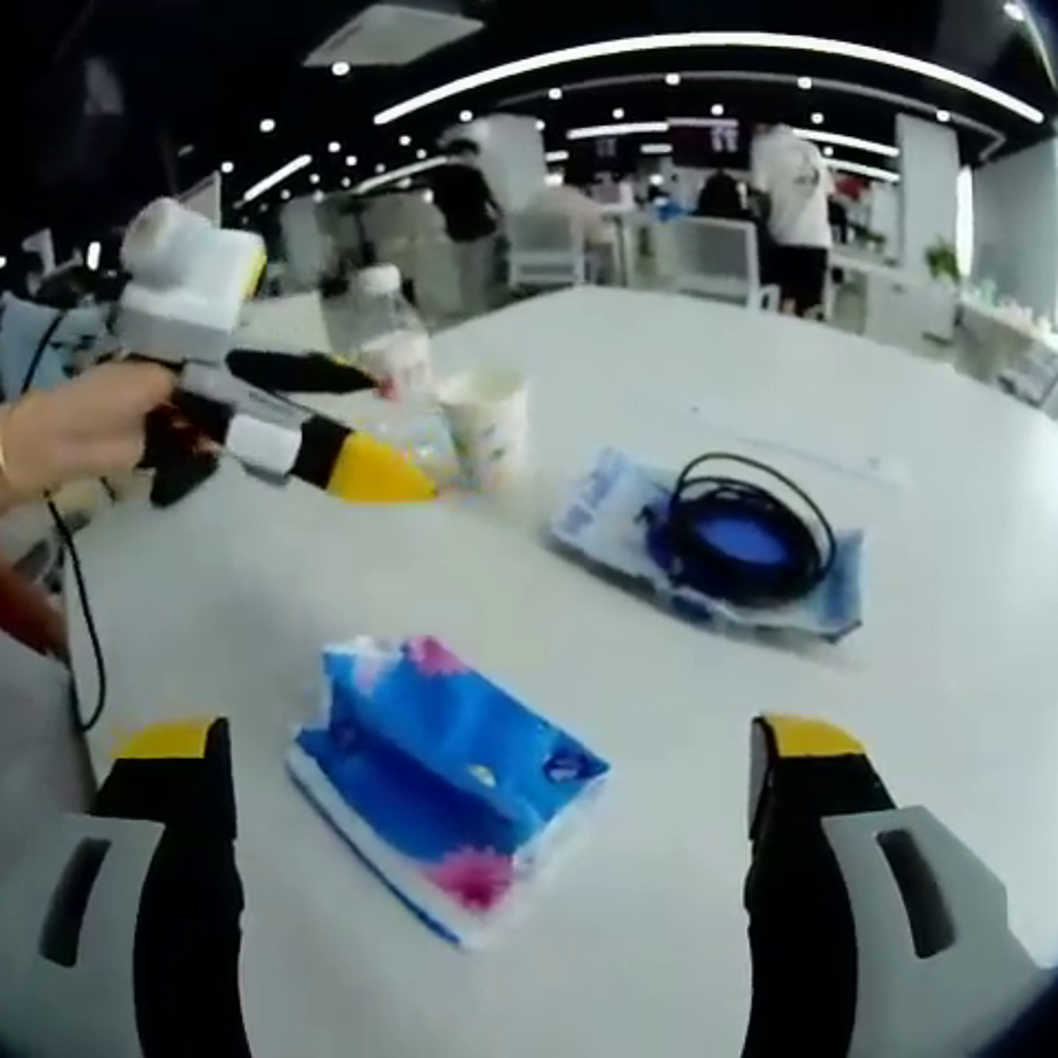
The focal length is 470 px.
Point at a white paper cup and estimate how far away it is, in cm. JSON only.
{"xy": [494, 417], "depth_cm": 32.9}
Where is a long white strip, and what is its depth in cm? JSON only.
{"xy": [298, 164], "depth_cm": 339.5}
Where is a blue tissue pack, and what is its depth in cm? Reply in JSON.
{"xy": [446, 783], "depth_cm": 15.7}
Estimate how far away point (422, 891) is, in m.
0.145
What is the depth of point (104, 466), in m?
0.183
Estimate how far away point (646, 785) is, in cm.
17.5
